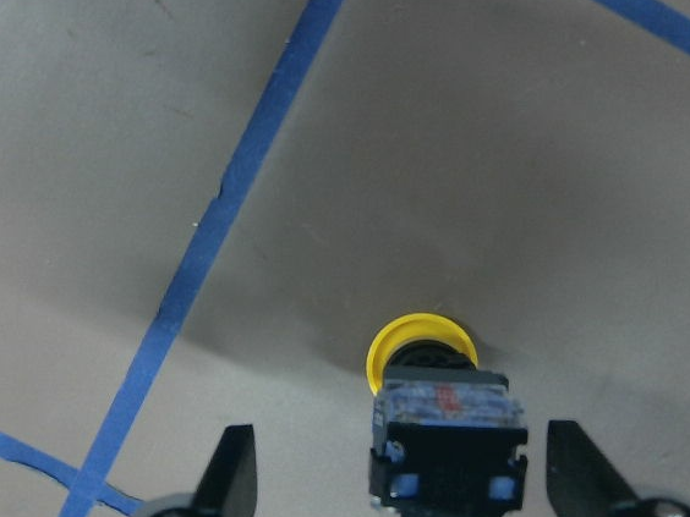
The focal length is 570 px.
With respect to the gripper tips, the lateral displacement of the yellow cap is 8 mm right.
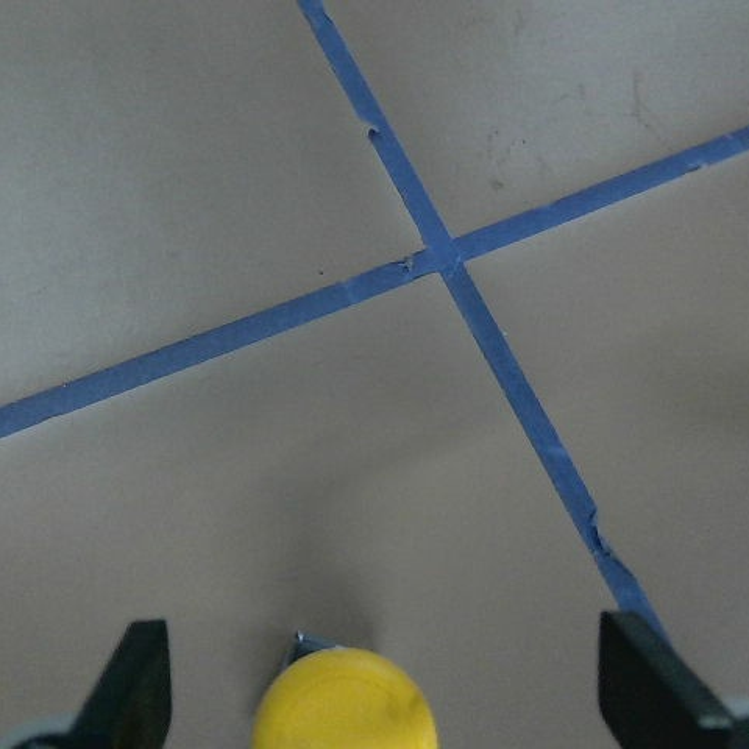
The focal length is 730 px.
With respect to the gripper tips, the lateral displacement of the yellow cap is 8 mm left.
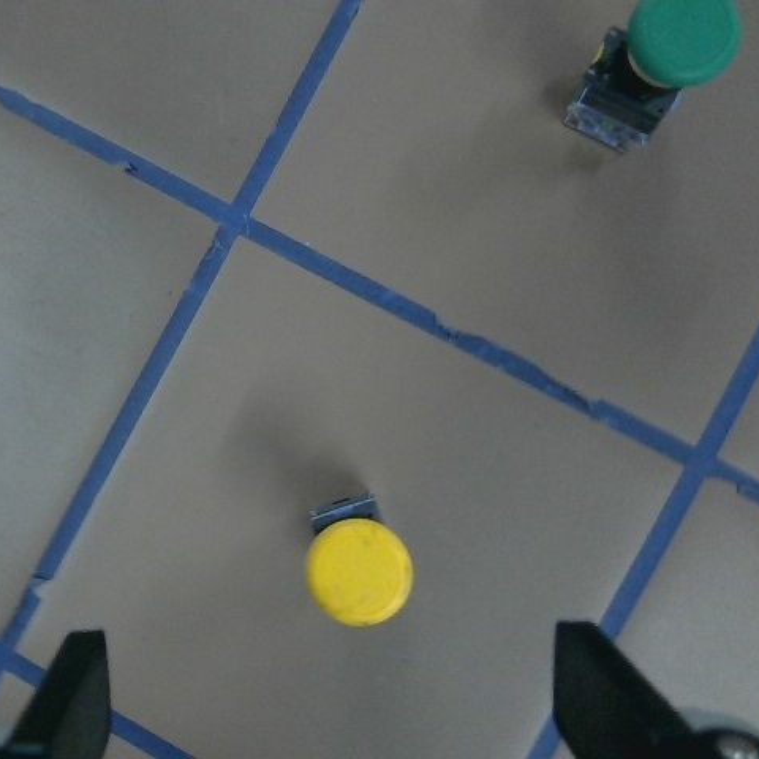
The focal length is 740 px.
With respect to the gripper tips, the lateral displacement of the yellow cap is 19 mm right.
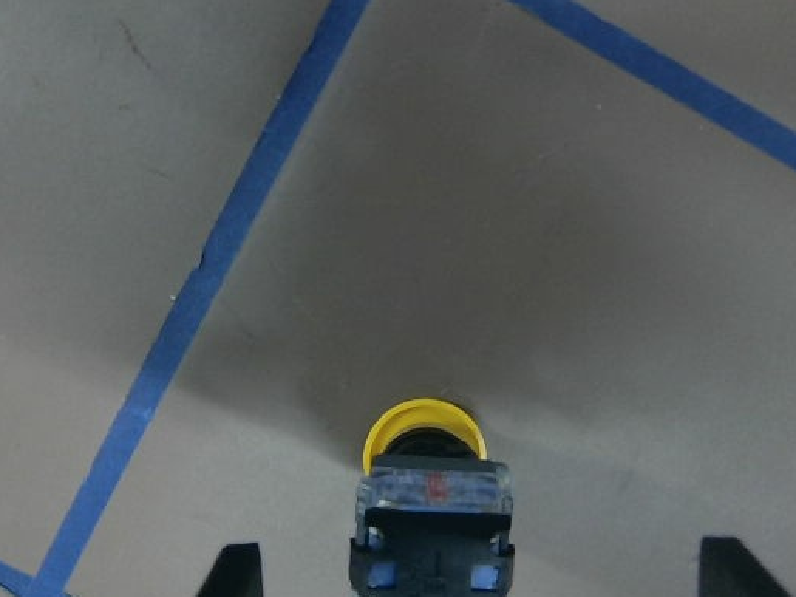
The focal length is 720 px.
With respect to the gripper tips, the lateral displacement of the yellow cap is 13 mm left.
